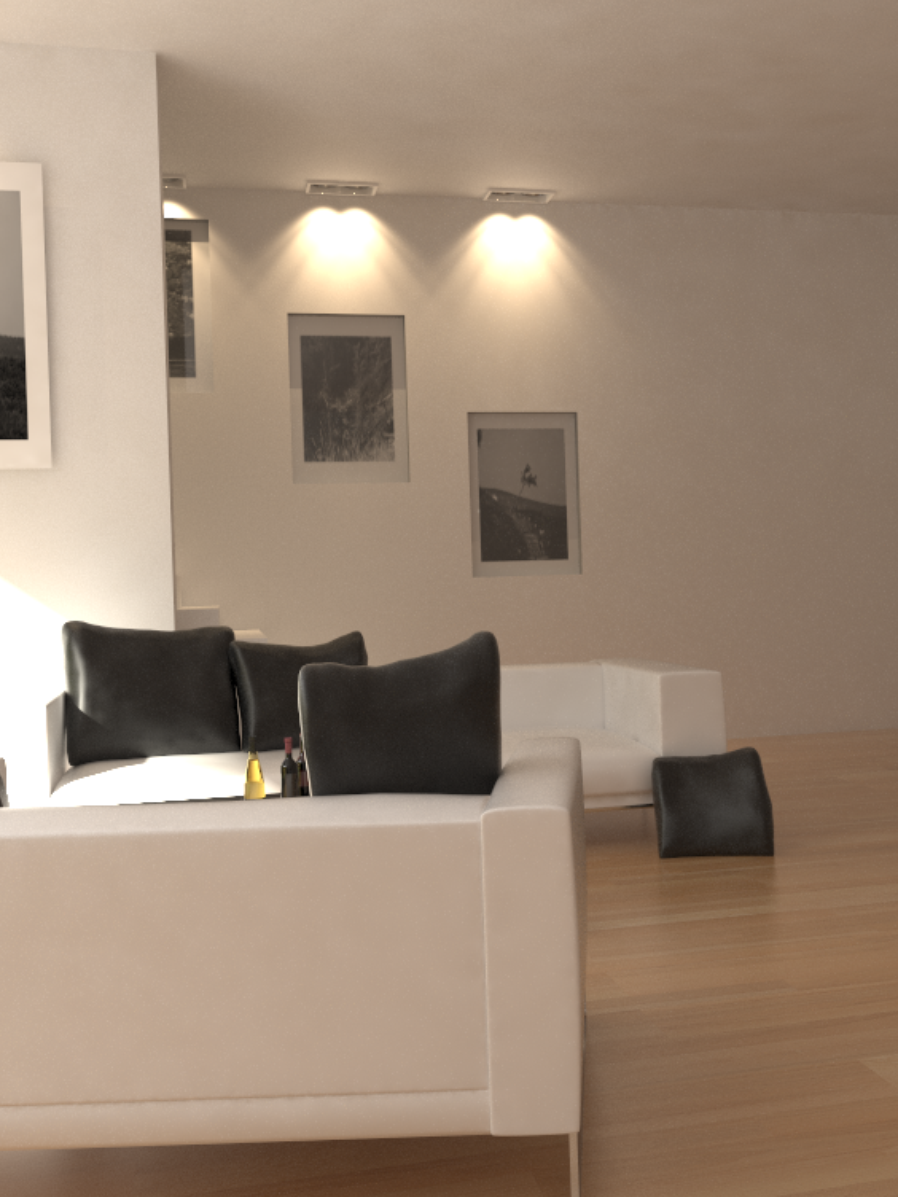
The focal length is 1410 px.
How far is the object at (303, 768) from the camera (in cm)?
470.8
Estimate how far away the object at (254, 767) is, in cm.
457.0
